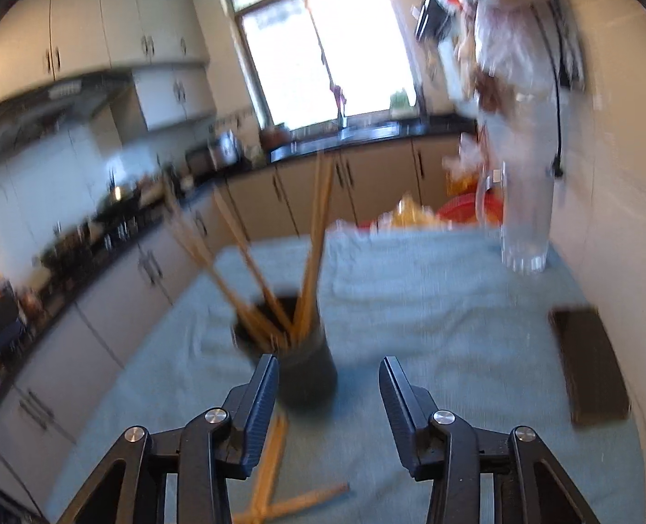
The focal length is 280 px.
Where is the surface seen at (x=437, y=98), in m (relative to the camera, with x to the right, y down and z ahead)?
(0.705, -1.053, 1.465)

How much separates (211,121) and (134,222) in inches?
45.88

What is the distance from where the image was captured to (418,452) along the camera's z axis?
0.061m

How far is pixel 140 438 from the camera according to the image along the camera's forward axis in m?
0.056

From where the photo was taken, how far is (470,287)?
0.349 meters

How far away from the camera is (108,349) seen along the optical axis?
2.641 ft

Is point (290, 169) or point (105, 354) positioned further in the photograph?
point (290, 169)

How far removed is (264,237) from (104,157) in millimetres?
1200

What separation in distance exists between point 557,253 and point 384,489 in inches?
17.32

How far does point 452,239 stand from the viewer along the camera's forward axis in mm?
465

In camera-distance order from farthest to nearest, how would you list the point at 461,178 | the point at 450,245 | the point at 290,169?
the point at 290,169, the point at 461,178, the point at 450,245

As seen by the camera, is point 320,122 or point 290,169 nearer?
point 290,169

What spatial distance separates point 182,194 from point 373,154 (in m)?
1.122

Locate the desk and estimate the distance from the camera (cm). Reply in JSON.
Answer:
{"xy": [424, 302], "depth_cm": 35.0}

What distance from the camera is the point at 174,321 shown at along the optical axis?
46.2 centimetres

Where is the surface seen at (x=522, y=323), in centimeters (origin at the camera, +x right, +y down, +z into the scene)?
(23.7, 6.8, 26.9)

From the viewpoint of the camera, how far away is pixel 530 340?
0.248 meters

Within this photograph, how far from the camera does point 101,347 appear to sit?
0.779 metres
